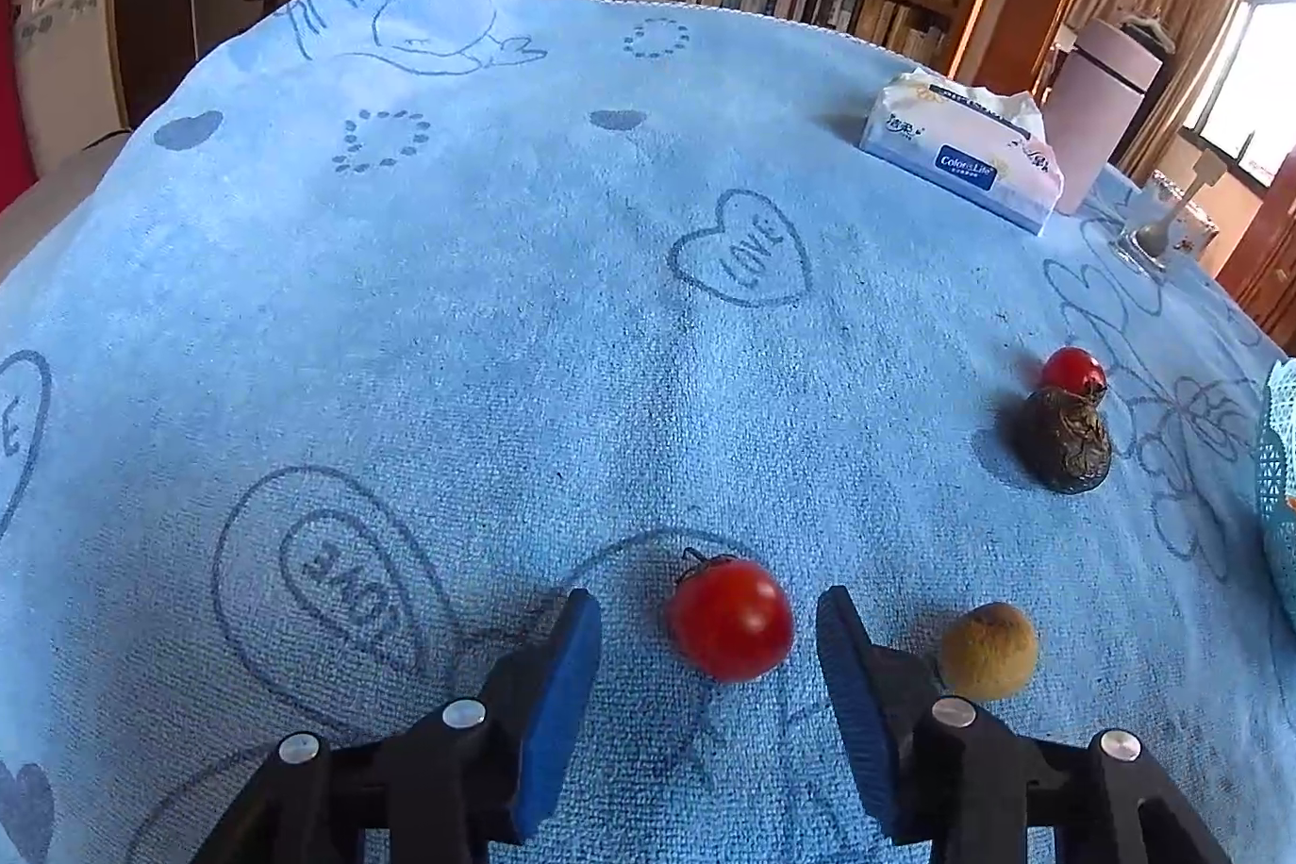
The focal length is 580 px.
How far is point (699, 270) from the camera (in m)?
0.21
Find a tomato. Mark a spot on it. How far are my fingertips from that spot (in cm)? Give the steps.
Where the fingertips would meet: at (707, 604), depth ≈ 13.1 cm
Tomato: at (726, 612), depth ≈ 11.5 cm
Forward = object depth − fingertip depth = 11.5 − 13.1 = -1.6 cm
Right of the fingertips ≈ 0.4 cm
Down from the fingertips ≈ -0.2 cm
Total distance = √(forward² + right² + down²) = √((-1.6)² + 0.4² + (-0.2)²) = 1.7 cm
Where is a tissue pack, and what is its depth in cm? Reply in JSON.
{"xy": [968, 140], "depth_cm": 28.3}
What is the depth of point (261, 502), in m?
0.12
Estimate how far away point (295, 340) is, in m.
0.15
